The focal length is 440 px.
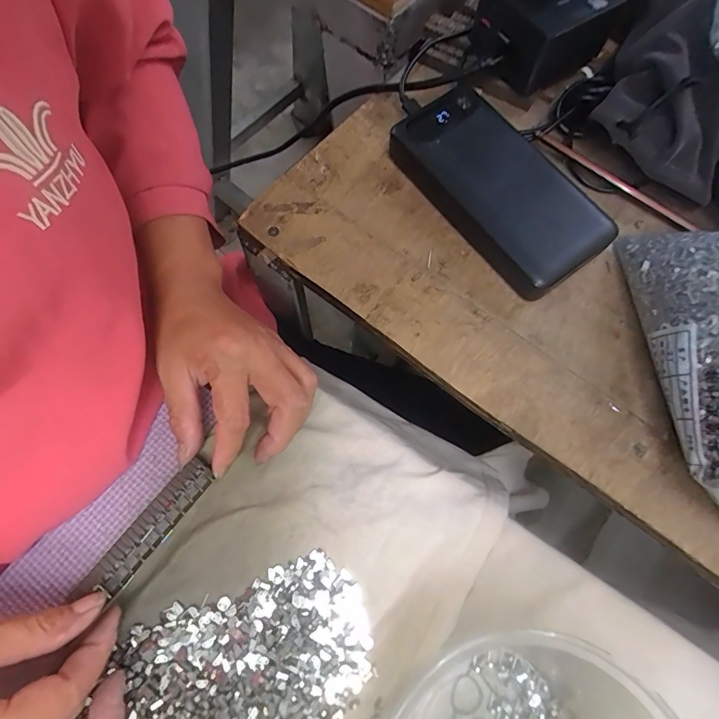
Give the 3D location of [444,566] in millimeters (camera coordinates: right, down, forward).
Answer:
(51, 123, 260)

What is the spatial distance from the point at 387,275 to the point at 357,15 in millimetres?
356

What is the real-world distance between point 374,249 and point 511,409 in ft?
0.455

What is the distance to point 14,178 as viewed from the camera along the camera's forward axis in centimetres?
16.2

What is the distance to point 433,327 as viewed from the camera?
11.06 inches

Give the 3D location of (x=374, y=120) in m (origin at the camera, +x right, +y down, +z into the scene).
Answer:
(0.012, -0.185, 0.337)

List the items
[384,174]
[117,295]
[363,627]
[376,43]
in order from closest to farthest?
[117,295] < [363,627] < [384,174] < [376,43]

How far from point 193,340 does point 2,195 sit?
0.362 feet

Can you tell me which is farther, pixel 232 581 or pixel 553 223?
pixel 553 223

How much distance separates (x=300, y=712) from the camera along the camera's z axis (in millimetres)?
227

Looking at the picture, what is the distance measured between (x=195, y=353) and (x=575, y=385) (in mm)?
230

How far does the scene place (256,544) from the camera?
259 millimetres

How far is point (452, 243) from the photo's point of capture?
1.001ft

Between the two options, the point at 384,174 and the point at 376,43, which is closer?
the point at 384,174

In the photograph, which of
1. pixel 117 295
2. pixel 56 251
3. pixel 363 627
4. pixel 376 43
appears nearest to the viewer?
pixel 56 251

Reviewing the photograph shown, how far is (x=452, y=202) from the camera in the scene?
0.294m

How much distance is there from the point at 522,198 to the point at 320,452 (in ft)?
0.699

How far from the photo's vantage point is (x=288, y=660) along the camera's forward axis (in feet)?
0.771

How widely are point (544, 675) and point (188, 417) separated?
254 millimetres

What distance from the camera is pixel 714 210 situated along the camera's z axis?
302 mm

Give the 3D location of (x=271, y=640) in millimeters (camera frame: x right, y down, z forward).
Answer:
(-48, 154, 239)

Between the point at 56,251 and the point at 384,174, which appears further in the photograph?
the point at 384,174

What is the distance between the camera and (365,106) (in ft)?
1.127
